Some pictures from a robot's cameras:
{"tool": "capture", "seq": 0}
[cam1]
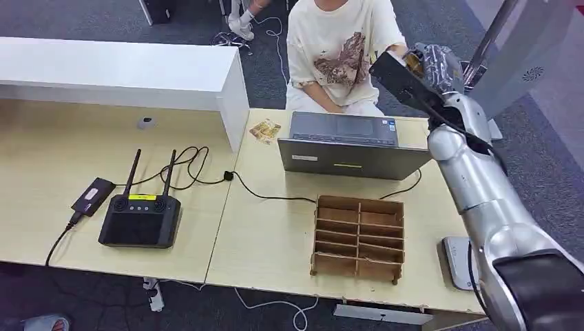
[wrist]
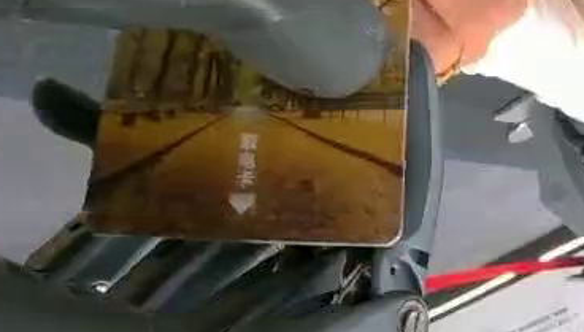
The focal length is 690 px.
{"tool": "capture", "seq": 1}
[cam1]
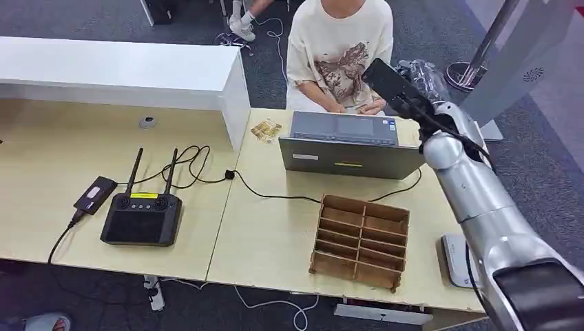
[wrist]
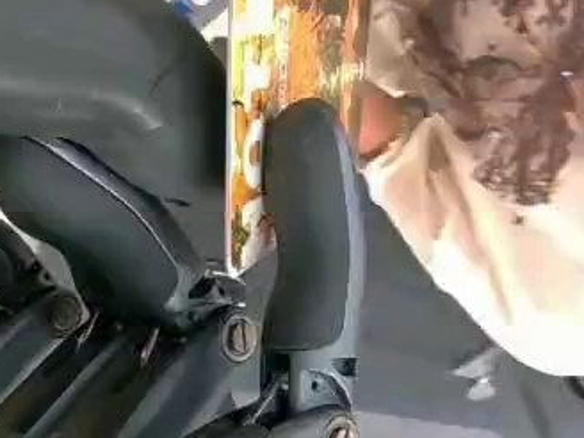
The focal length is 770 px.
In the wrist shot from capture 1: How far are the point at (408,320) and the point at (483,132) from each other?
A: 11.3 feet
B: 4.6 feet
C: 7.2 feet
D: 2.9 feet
C

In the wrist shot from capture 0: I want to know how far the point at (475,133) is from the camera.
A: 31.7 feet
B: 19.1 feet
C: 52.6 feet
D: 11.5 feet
D

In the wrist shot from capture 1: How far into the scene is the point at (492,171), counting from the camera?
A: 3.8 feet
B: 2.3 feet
B

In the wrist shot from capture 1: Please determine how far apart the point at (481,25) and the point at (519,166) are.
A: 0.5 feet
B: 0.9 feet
A

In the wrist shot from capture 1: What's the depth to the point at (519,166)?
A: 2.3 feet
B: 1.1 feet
A

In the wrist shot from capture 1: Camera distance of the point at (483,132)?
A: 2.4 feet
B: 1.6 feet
A

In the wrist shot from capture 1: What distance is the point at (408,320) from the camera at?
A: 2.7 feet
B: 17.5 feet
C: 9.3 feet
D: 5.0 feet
C

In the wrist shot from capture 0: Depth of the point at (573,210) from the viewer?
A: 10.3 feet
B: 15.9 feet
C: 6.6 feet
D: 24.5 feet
A

